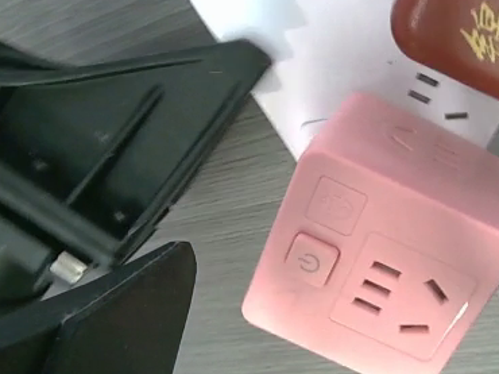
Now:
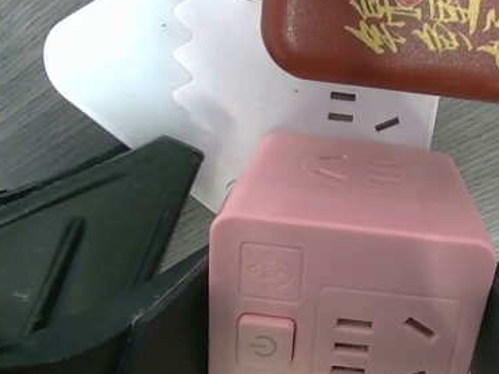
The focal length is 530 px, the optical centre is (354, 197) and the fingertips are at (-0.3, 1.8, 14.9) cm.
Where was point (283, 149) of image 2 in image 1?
[367, 109]
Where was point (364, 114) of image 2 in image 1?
[440, 101]
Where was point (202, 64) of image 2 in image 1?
[319, 15]
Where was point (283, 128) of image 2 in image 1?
[368, 91]
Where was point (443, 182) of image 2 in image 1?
[491, 180]
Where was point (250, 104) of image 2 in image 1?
[347, 61]
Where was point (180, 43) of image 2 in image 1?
out of view
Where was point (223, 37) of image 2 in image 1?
out of view
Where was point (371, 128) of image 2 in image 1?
[441, 115]
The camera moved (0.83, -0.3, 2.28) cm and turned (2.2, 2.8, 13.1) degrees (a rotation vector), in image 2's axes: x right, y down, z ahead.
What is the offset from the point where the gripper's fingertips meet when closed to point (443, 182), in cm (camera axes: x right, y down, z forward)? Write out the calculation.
Match in image 1: (491, 180)
Lens distortion: small
With the camera's turn undone = (491, 180) rotated by (-2.2, -2.8, -13.1) degrees = (459, 173)
Parallax in x = 459 − 443 = 16 px
Pixels from centre = 459 − 354 = 105 px
Depth = (focal length × move right − pixels from centre × move ahead) / parallax = (530 × 0.83 − 105 × 2.28) / 16 = (439.9 − 239.4) / 16 = 200.5 / 16 = 12.5 cm
Right of the camera = (x − centre x) × depth / focal length = (443 − 354) × 12.5 / 530 = 2.1 cm
Down from the camera = (y − centre y) × depth / focal length = (182 − 197) × 12.5 / 530 = -0.4 cm
From the fingertips = (right, down, depth) − fingertips = (2.1, -0.4, 12.5) − (-0.3, 1.8, 14.9) = (2.4, -2.2, -2.4) cm
Between the fingers? no
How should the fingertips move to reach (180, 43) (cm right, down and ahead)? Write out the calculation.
Match in image 1: out of view, so can't triangulate
Estimated depth ≈ 15.1 cm
Right of the camera = (x − centre x) × depth / focal length = (180 − 354) × 15.1 / 530 = -5.0 cm
Down from the camera = (y − centre y) × depth / focal length = (43 − 197) × 15.1 / 530 = -4.4 cm
From the fingertips = (right, down, depth) − fingertips = (-5.0, -4.4, 15.1) − (-0.3, 1.8, 14.9) = (-4.7, -6.2, 0.2) cm
Between the fingers? no
